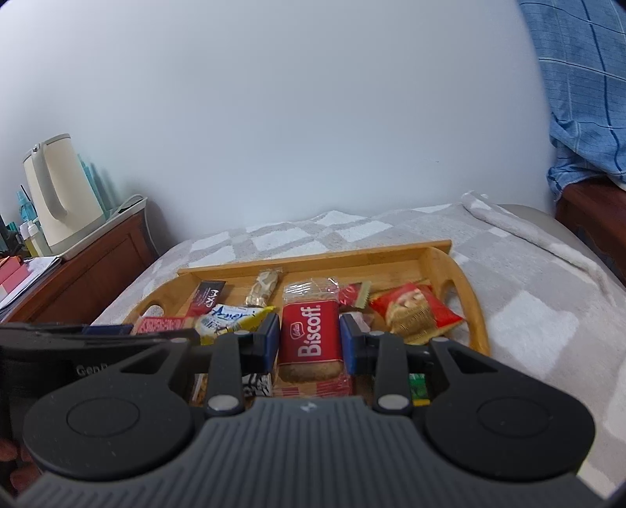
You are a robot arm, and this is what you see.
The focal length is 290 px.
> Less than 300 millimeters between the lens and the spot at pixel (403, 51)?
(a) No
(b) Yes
a
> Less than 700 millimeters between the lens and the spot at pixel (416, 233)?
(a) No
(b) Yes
b
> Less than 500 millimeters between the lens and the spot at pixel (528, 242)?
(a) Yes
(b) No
a
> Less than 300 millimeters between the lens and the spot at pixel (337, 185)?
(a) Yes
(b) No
b
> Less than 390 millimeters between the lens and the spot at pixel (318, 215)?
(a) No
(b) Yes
a
